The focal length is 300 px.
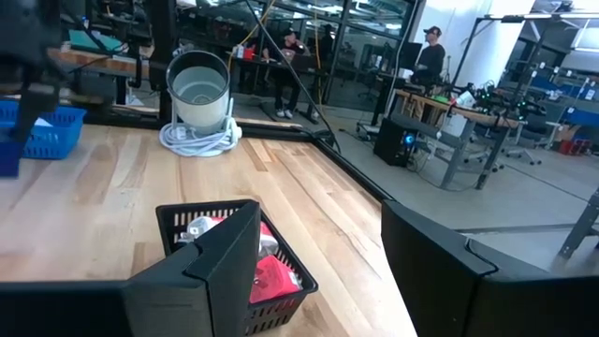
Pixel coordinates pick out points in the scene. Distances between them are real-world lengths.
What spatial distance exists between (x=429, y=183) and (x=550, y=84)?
2888mm

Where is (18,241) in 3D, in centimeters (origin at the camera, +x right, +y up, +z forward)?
(-28.5, -7.5, 30.6)

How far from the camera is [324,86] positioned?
13.509ft

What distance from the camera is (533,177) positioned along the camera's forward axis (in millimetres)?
3854

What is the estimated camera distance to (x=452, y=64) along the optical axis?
3596 millimetres

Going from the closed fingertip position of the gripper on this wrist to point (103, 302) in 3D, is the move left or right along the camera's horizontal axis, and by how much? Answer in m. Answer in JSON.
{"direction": "left", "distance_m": 0.033}

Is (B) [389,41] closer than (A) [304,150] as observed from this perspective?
No

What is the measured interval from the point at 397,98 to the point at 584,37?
2915 mm

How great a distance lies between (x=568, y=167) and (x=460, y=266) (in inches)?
227.97

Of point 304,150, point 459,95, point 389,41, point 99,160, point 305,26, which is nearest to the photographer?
point 99,160

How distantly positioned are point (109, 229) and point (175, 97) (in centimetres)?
27.5

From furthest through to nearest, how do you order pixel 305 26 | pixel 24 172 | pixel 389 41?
pixel 389 41 → pixel 305 26 → pixel 24 172

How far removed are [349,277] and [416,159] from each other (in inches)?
129.37

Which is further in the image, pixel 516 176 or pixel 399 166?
pixel 516 176

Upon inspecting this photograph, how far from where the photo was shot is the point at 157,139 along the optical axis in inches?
25.47

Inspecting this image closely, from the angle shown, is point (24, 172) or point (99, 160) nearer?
point (24, 172)

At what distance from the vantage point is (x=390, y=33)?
4105 millimetres

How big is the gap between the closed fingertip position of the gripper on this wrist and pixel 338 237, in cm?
34.2

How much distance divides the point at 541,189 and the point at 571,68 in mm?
1922

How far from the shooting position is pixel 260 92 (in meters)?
4.122

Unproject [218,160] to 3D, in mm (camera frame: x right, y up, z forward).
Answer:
(-160, 16, 607)

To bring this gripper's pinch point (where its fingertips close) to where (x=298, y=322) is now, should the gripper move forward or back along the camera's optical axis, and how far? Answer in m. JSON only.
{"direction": "forward", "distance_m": 0.179}

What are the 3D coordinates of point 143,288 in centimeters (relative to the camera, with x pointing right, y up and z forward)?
(-2.1, -1.6, 4.1)

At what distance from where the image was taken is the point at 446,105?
114.46 inches

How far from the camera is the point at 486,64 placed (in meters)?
3.454

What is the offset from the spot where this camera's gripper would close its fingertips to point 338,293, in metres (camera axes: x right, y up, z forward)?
(0.033, -0.119, 0.225)

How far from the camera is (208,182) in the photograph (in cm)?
51.3
